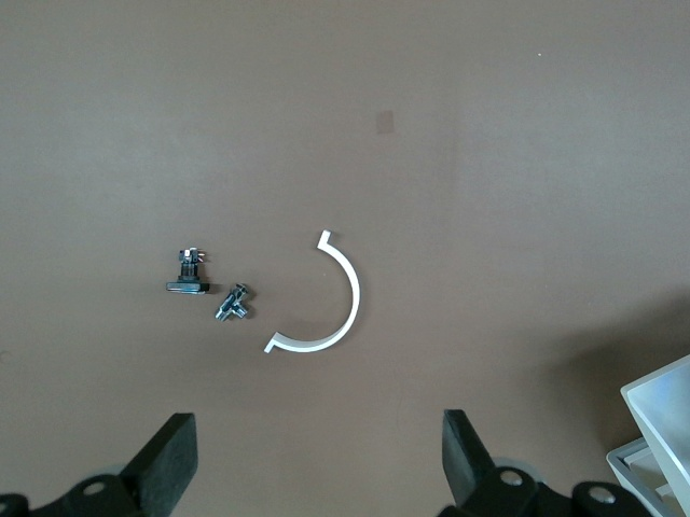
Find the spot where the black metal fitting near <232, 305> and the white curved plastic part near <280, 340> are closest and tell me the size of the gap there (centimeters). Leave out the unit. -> 4.9
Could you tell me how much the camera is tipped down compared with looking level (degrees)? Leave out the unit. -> 81
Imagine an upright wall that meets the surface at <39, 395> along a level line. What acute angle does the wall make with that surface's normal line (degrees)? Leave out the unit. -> 0
